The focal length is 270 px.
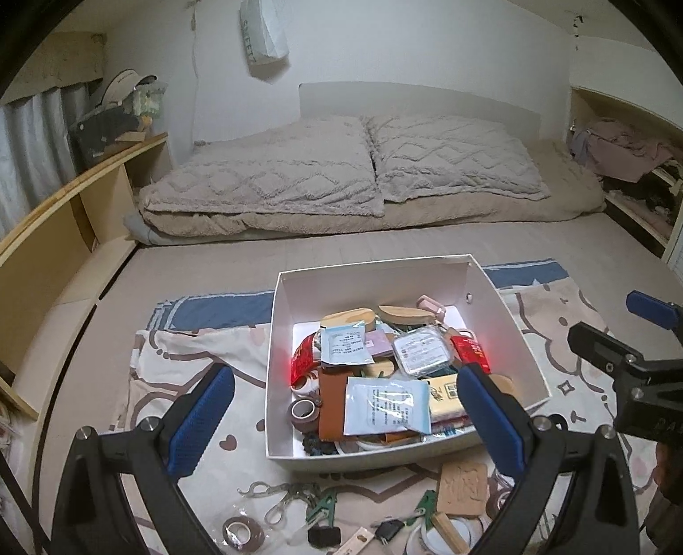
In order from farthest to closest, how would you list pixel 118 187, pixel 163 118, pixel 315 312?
pixel 163 118, pixel 118 187, pixel 315 312

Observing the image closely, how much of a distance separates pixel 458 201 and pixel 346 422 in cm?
64.2

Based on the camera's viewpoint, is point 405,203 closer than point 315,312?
No

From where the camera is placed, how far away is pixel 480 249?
0.59 metres

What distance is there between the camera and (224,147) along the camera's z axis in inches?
26.10

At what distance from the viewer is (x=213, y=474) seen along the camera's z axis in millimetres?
224

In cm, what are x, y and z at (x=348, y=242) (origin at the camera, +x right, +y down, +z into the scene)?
(1.6, -8.1, 63.2)

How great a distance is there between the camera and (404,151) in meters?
0.69

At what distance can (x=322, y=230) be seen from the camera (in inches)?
25.81

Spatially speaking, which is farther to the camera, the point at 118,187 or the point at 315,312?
the point at 118,187

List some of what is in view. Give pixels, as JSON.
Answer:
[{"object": "tape roll", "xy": [242, 533]}, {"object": "clear square case", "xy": [421, 352]}]

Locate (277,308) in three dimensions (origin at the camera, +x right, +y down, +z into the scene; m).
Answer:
(-0.080, 0.038, 0.336)

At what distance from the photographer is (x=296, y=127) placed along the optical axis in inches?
29.39

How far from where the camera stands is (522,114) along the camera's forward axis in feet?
2.54

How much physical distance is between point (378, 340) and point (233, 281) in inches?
13.06

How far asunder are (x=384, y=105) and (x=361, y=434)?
92.9 cm

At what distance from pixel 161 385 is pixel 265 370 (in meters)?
0.16

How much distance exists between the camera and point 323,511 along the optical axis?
0.646ft
